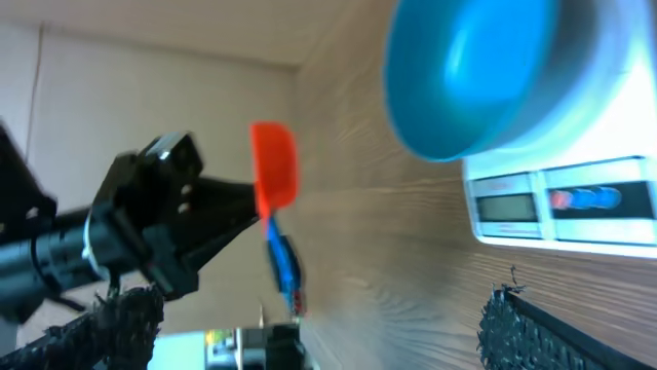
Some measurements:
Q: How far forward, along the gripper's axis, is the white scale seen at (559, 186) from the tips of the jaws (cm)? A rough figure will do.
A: 15 centimeters
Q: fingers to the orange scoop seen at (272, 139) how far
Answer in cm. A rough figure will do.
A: 14 centimeters
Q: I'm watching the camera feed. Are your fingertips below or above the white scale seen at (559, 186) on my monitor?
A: below
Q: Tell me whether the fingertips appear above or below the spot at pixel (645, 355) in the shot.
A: above
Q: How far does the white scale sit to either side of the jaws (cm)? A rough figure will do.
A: right 17 centimeters
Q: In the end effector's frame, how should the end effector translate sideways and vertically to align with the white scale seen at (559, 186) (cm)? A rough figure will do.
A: right 17 centimeters / down 3 centimeters
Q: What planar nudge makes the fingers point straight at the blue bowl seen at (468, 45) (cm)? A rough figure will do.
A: right 13 centimeters / up 6 centimeters
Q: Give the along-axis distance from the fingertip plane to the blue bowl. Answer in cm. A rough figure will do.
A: 25 centimeters
